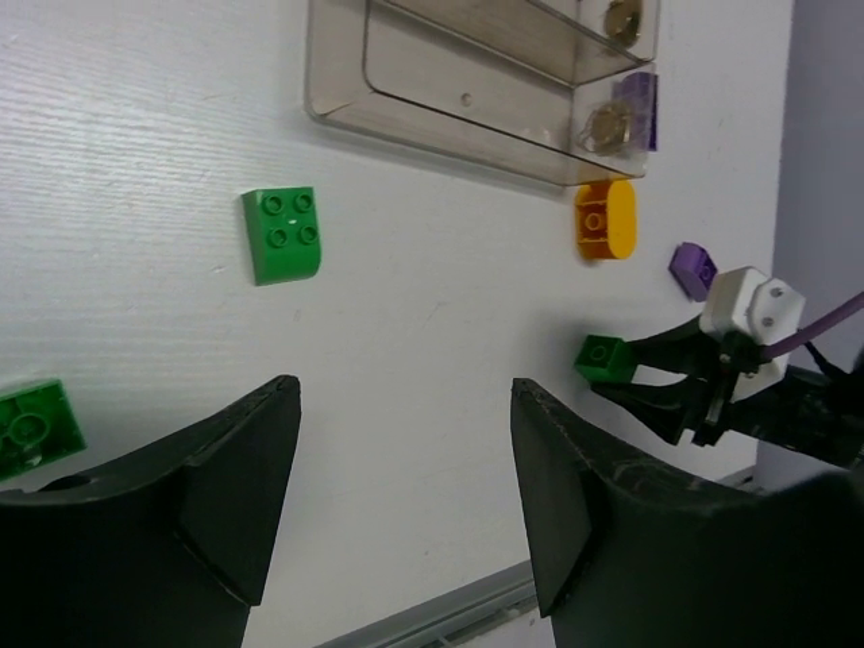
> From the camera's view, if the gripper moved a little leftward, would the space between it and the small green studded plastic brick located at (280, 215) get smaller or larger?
smaller
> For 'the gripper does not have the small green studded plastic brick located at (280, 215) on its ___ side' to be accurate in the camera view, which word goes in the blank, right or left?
right
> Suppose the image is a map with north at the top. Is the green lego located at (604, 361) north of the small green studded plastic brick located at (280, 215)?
no
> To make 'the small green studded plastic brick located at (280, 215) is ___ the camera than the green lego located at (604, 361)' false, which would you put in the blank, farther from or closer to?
farther from
